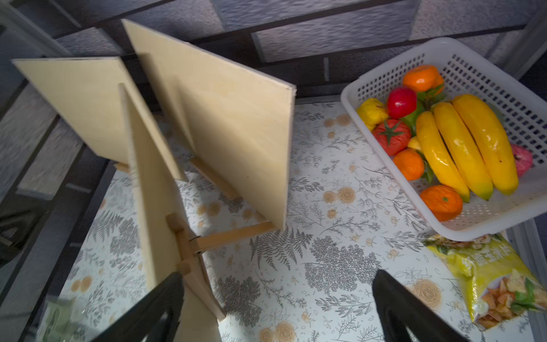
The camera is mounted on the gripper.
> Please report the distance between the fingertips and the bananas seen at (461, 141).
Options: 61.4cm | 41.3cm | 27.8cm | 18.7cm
41.3cm
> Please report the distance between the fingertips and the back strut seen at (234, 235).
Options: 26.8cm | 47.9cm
26.8cm
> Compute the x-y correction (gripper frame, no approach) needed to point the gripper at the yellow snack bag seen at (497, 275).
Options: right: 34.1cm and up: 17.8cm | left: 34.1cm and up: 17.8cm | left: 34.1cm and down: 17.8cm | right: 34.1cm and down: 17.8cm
right: 34.1cm and down: 17.8cm
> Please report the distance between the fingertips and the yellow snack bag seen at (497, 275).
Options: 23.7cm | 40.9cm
40.9cm
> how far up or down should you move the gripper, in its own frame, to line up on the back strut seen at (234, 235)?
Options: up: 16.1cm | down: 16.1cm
down: 16.1cm
